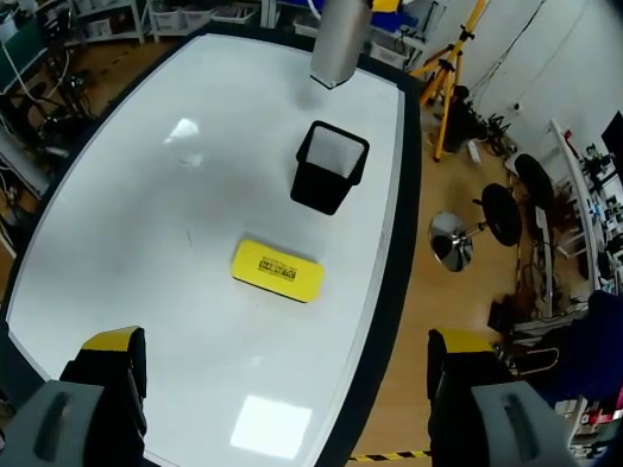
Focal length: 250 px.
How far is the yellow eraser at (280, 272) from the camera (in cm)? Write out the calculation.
Actual size ≈ 10.9 cm
Opposite edges: (234, 256), (318, 286)
Size in pixels = √((318 - 234)² + (286 - 256)²) = 89 px
Depth = focal length · actual size / size in pixels = 250 · 10.9 / 89 = 30.6 cm
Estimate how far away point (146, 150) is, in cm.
37.7
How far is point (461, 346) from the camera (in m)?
0.076
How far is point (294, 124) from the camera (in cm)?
43.0
